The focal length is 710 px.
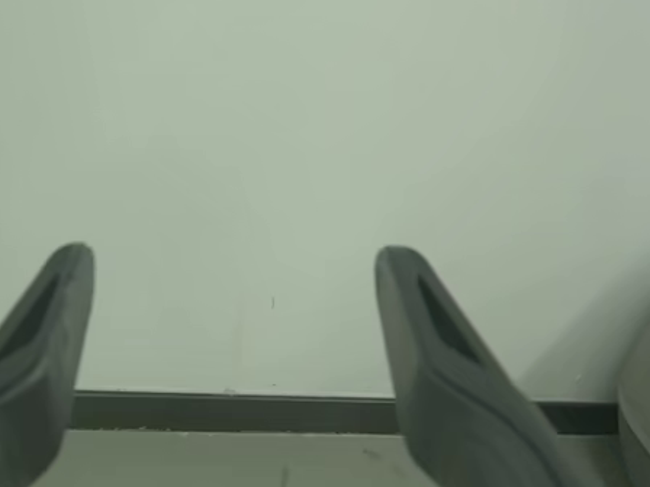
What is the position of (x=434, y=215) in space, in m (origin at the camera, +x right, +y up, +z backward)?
(0.099, 0.026, -0.670)

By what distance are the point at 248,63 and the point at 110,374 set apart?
0.349 meters

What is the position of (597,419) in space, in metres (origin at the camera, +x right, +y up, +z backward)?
(0.313, -0.206, -0.860)

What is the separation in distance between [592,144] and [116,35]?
0.425m

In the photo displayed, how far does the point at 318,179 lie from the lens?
624mm

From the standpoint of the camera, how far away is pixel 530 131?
2.106 feet

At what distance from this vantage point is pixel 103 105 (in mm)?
544

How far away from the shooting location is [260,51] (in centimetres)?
55.0

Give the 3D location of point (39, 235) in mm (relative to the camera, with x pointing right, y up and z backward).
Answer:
(-250, 7, -593)

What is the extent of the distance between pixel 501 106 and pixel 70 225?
1.262ft

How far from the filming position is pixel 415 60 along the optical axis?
0.582m

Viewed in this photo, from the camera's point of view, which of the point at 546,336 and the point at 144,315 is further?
the point at 546,336

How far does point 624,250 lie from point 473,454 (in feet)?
2.326

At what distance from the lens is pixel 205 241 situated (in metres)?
0.634

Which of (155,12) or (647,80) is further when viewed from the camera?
(647,80)

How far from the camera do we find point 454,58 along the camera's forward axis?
588 mm

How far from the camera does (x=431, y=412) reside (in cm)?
9.9

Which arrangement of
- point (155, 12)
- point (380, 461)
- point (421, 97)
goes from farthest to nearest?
1. point (380, 461)
2. point (421, 97)
3. point (155, 12)

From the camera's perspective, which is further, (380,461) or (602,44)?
(380,461)

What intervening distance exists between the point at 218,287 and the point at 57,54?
0.261 m

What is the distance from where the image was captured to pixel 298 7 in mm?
538

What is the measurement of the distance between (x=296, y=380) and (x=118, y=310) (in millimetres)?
209

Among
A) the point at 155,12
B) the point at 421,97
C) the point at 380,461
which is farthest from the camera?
the point at 380,461
